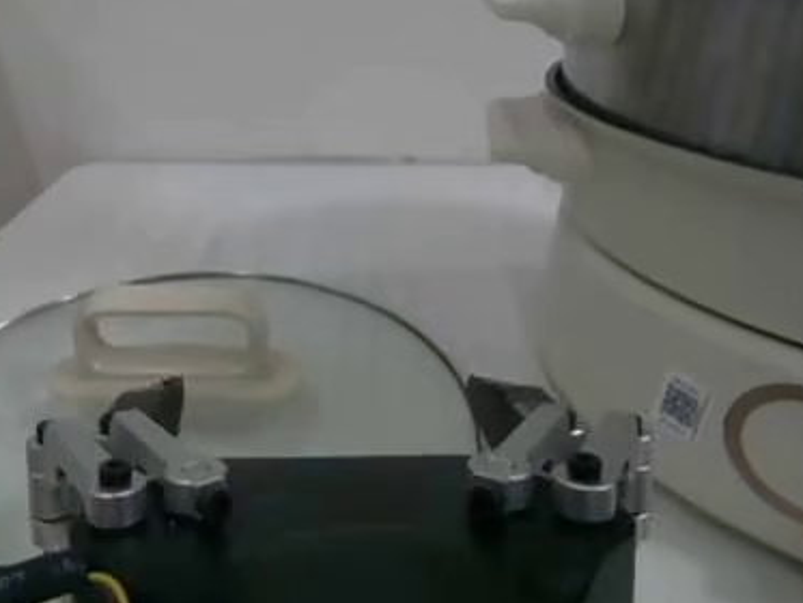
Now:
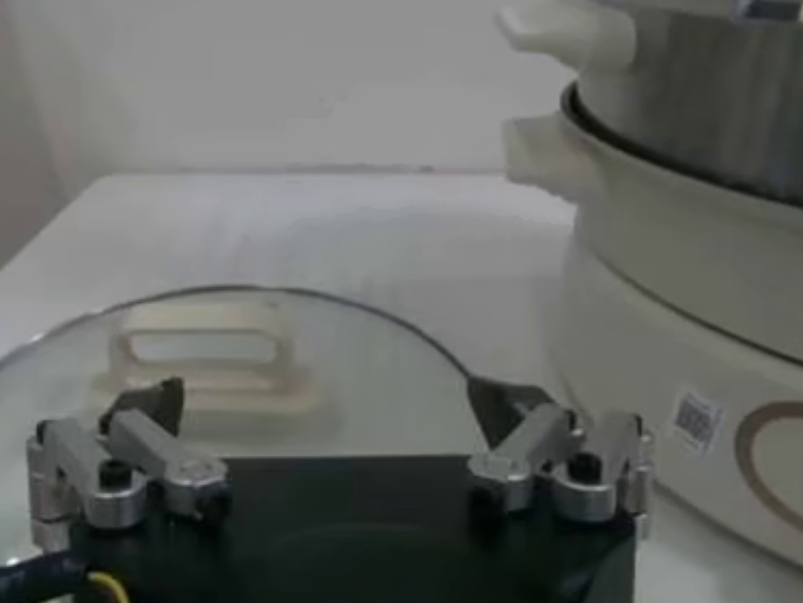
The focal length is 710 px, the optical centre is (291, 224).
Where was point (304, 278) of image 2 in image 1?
[283, 267]
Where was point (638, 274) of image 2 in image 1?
[624, 254]
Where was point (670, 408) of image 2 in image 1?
[656, 394]
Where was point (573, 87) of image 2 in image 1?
[558, 66]
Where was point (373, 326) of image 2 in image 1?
[352, 314]
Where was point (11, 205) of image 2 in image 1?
out of view
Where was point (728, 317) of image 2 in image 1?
[718, 296]
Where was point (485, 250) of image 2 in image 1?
[468, 240]
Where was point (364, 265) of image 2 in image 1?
[345, 254]
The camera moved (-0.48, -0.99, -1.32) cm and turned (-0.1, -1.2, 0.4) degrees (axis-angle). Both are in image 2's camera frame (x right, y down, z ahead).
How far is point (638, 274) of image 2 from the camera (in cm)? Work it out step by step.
Same point in image 1: (624, 254)
Lens distortion: small
With the camera's turn undone = (624, 254) rotated by (0.1, 1.2, -0.4) degrees = (642, 251)
Shift in y = 251 - 274 = -23 px
Pixels from centre = 251 - 224 = 27 px
Depth = (focal length × move down - pixels from centre × move ahead) / shift = (710 × (-0.99) - 27 × (-1.32)) / (-23) = (-702.9 - (-35.64)) / (-23) = -667.26 / (-23) = 29.0 cm
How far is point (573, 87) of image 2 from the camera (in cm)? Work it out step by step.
Same point in image 1: (558, 66)
Lens distortion: small
With the camera's turn undone = (558, 66) rotated by (0.1, 1.2, -0.4) degrees = (574, 61)
Shift in y = 61 - 87 = -26 px
Pixels from centre = 61 - 224 = -163 px
Depth = (focal length × move down - pixels from centre × move ahead) / shift = (710 × (-0.99) - (-163) × (-1.32)) / (-26) = (-702.9 - 215.16) / (-26) = -918.06 / (-26) = 35.3 cm
